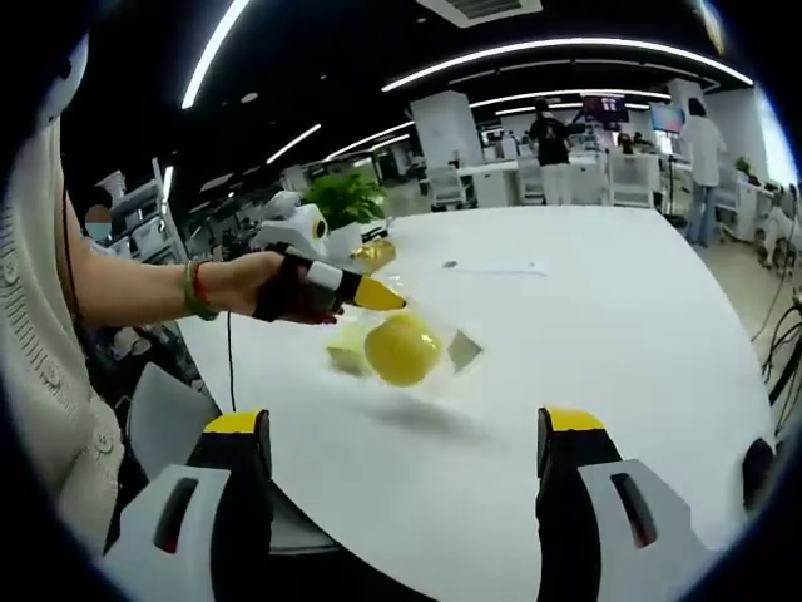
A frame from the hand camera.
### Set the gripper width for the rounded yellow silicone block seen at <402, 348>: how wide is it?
2.8 inches

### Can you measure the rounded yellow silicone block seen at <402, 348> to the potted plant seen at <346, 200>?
28.8 inches

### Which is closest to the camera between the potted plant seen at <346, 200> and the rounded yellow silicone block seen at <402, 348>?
The rounded yellow silicone block

